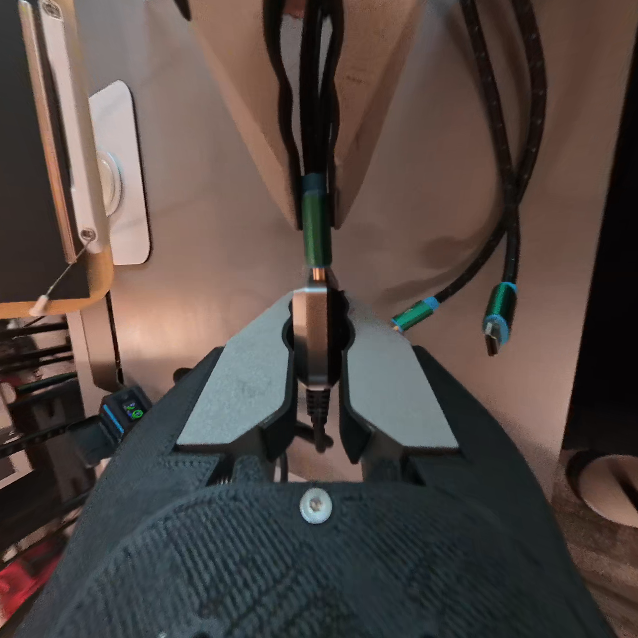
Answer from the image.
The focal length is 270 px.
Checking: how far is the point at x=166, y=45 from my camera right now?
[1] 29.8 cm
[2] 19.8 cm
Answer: [1] 29.8 cm
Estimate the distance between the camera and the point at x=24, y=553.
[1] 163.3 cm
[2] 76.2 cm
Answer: [1] 163.3 cm
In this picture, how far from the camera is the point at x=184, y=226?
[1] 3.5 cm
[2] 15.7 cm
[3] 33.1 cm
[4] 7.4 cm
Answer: [3] 33.1 cm
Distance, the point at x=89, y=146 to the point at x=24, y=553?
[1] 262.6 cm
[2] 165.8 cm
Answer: [1] 262.6 cm
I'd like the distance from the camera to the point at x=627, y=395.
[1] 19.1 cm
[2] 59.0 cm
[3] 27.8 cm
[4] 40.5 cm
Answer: [3] 27.8 cm
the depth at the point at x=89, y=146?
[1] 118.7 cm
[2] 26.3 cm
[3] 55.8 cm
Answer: [2] 26.3 cm
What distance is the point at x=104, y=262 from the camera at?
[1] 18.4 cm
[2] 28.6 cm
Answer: [2] 28.6 cm
